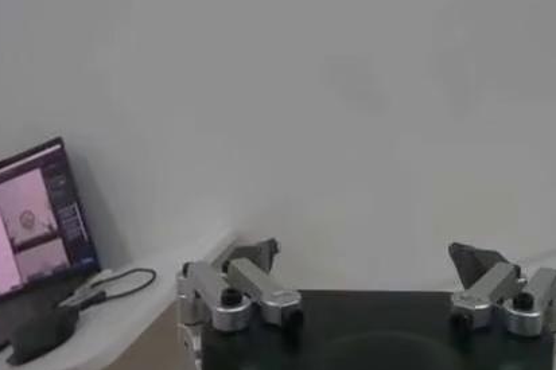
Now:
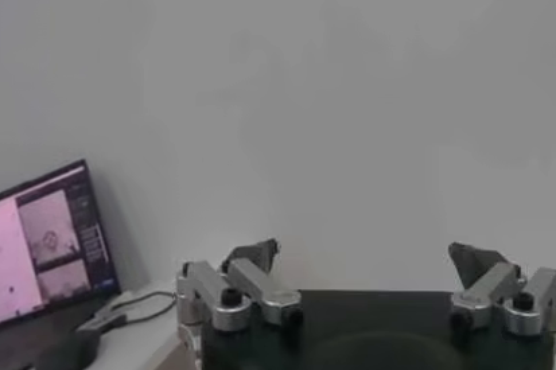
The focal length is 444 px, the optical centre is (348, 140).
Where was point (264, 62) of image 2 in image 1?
[242, 38]
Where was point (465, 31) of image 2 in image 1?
[443, 6]
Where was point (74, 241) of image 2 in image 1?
[52, 220]
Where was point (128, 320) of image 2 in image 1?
[107, 296]
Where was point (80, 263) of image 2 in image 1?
[58, 241]
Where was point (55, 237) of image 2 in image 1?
[32, 216]
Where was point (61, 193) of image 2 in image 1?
[37, 172]
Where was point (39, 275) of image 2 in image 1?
[17, 254]
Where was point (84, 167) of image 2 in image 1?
[60, 145]
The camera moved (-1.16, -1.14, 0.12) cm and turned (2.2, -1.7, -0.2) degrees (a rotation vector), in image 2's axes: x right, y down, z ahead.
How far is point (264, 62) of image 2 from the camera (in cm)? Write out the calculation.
Match in image 1: (242, 38)
Lens distortion: small
Corrected for the turn = (242, 38) rotated by (-2.2, 1.7, 0.2) degrees = (257, 56)
Disparity in x = 257 - 264 = -7 px, too small to triangulate
Estimated depth ≈ 73.5 cm
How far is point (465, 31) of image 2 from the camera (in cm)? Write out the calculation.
Match in image 1: (443, 6)
Lens distortion: small
Corrected for the turn = (443, 6) rotated by (-2.2, 1.7, 0.2) degrees = (456, 24)
Disparity in x = 456 - 465 = -9 px, too small to triangulate
Estimated depth ≈ 66.1 cm
